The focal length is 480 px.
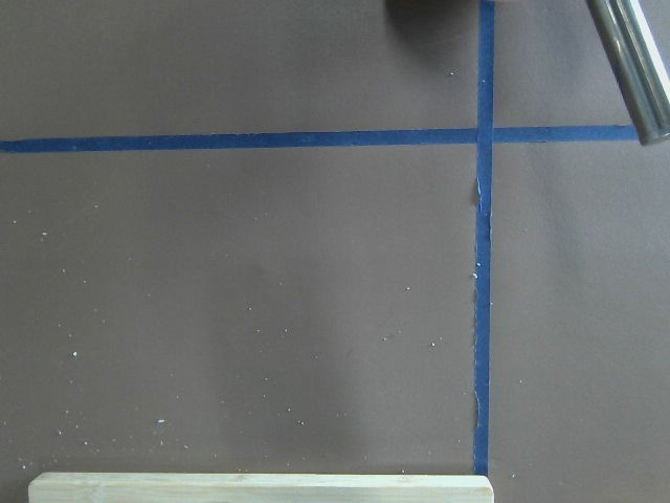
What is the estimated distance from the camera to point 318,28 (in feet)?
1.08

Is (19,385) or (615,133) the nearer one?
(615,133)

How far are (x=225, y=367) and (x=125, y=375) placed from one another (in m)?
0.08

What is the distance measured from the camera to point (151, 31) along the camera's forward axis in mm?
337

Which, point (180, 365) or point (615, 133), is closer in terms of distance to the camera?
point (615, 133)

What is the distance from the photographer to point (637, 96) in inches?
8.43

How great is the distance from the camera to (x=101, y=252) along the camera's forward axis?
0.35 metres

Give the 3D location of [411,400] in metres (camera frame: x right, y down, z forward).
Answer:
(0.054, 0.107, 0.342)

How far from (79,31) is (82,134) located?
2.82 inches

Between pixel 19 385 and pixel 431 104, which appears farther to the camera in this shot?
pixel 19 385

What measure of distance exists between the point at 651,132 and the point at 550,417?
0.690 ft

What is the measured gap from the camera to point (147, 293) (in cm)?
35.0

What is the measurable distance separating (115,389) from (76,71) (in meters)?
0.23

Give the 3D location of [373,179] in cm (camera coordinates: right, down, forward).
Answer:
(2.5, -4.8, 33.4)

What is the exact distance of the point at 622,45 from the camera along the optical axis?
21.7 centimetres

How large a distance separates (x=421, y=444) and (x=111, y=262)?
0.846 ft

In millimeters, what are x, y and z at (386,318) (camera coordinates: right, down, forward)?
(35, 48, 340)

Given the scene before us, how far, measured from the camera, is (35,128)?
0.35 metres

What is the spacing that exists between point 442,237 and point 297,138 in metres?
0.12

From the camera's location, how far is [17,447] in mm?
365

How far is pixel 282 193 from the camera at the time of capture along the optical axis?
13.33 inches
